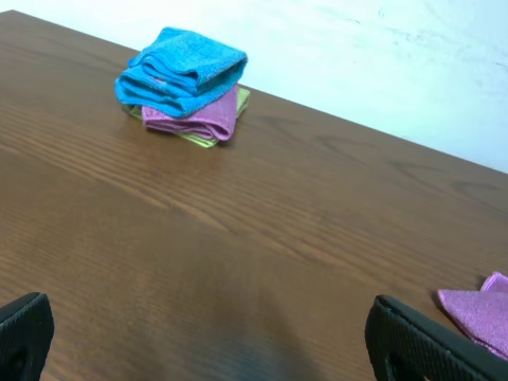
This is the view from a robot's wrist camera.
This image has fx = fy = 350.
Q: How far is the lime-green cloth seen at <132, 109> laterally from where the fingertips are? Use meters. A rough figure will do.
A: left 0.09 m
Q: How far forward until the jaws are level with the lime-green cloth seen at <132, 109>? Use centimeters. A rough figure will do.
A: 36 cm
